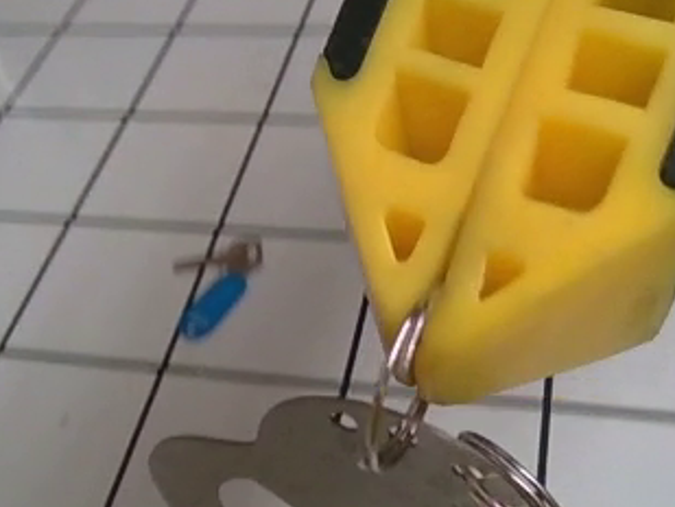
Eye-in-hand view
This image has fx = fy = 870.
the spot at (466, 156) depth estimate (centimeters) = 10.3
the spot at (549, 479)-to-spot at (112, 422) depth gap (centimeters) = 5.9
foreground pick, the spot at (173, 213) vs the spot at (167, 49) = spot at (173, 213)
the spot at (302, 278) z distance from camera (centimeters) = 48.7
